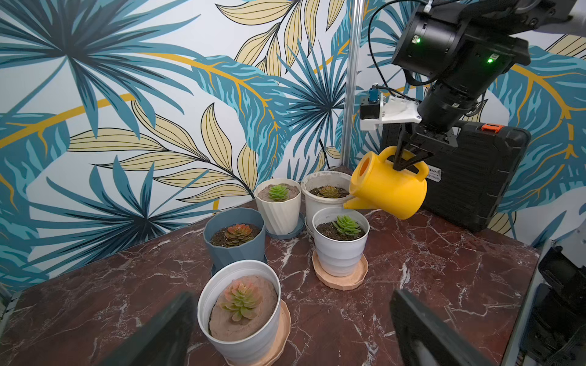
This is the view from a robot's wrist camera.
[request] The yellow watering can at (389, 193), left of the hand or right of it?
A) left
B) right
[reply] B) right
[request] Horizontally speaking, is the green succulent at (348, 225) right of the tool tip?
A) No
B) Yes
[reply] B) Yes
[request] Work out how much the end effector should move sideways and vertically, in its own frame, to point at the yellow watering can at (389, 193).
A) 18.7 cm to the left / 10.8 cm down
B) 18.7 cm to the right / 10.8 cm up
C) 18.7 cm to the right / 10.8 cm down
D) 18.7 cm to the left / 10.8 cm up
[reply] C) 18.7 cm to the right / 10.8 cm down
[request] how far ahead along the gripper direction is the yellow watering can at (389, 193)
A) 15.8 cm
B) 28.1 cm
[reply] B) 28.1 cm
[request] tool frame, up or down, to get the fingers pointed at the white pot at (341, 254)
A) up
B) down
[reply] B) down
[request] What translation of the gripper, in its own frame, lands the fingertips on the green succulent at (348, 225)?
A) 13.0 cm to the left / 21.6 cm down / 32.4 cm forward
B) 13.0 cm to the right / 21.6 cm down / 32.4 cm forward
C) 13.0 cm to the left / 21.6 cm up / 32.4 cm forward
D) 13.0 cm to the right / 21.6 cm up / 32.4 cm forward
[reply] B) 13.0 cm to the right / 21.6 cm down / 32.4 cm forward
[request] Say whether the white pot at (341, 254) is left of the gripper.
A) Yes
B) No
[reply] B) No
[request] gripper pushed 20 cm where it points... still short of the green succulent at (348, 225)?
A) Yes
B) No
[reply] A) Yes
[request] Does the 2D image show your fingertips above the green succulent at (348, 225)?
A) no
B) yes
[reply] A) no
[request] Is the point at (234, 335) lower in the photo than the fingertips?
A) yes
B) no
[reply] A) yes
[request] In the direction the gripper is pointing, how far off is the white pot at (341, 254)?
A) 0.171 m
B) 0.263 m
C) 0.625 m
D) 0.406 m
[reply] B) 0.263 m
